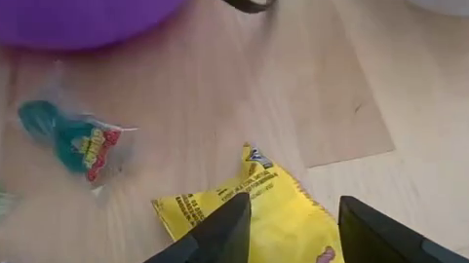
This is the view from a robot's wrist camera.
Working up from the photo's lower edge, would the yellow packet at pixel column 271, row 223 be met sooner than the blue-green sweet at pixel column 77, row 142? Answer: yes
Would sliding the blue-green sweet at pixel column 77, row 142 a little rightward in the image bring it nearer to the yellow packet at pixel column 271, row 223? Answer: yes
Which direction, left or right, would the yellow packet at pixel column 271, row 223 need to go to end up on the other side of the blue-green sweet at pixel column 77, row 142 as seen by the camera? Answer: left
